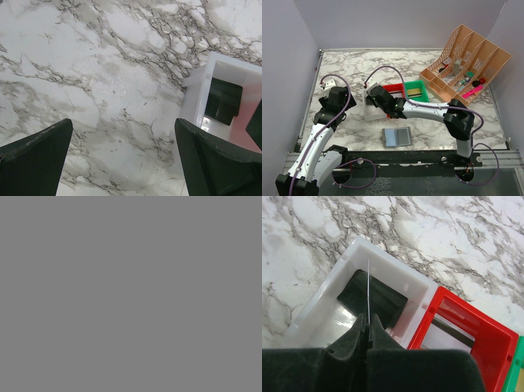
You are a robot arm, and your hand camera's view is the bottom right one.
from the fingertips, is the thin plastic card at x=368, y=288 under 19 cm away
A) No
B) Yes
B
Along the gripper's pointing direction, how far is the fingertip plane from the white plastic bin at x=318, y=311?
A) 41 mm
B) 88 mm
A
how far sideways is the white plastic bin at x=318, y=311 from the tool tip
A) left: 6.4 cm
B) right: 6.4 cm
A
